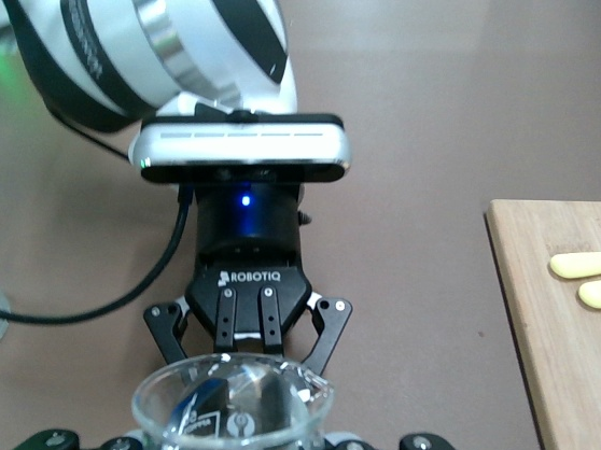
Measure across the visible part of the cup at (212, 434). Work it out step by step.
Actual size: about 4.9 cm
Edges: (143, 434), (322, 434)
Size in the image = 322 - 143 = 179 px
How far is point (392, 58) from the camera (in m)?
0.548
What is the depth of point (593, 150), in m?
0.436
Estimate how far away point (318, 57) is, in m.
0.558
